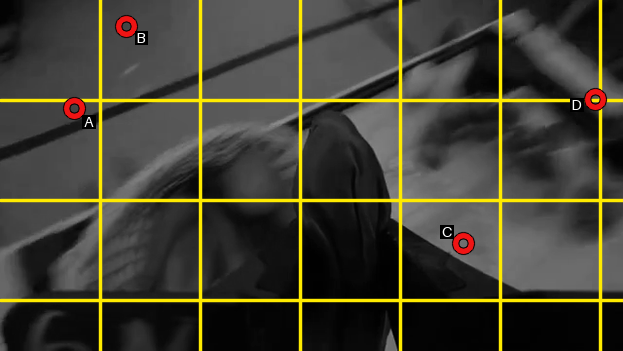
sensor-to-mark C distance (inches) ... 19.5
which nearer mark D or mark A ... mark D
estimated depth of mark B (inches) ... 70.0
